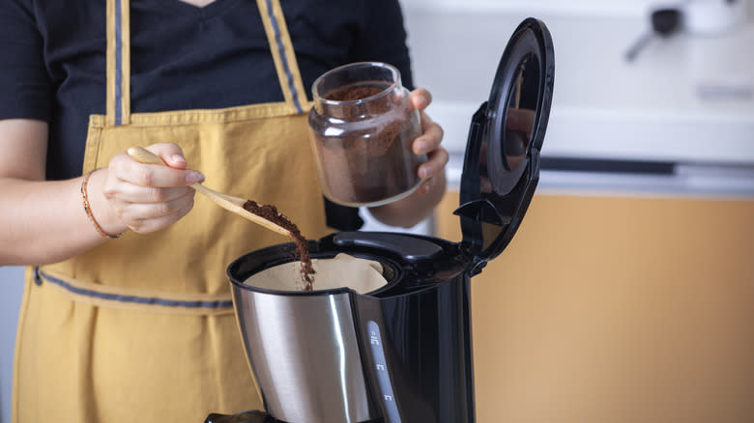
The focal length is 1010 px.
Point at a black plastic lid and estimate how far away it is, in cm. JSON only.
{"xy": [507, 143], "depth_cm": 83.7}
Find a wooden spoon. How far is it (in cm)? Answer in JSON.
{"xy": [212, 193], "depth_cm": 80.9}
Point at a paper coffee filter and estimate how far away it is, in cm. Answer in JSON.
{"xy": [323, 275], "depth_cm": 84.0}
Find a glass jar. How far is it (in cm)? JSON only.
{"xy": [364, 135], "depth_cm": 90.2}
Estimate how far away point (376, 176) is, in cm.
93.1
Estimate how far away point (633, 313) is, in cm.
125.0
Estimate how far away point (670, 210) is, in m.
1.301
